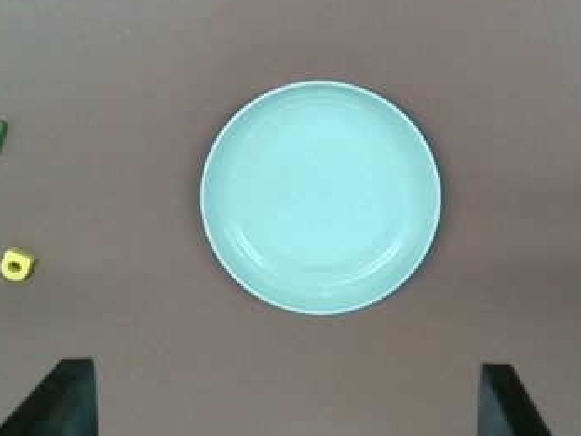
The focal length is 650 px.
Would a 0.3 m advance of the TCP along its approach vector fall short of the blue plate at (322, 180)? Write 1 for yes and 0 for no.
1
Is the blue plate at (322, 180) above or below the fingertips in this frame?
above
